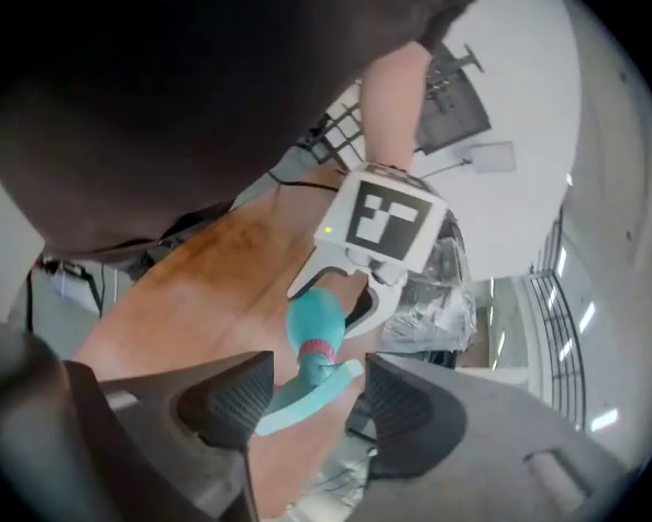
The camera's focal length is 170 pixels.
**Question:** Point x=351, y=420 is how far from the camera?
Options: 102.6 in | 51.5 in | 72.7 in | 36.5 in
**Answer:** 51.5 in

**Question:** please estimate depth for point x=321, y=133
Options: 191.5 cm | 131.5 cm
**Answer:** 131.5 cm

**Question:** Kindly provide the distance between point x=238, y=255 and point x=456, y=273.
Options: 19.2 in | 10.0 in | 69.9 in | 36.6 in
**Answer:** 36.6 in

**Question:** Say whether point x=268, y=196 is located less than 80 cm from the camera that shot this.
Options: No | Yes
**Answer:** Yes

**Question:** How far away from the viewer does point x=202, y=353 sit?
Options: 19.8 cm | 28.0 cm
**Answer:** 19.8 cm

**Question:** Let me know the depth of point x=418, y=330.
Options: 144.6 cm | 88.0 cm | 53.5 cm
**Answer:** 88.0 cm

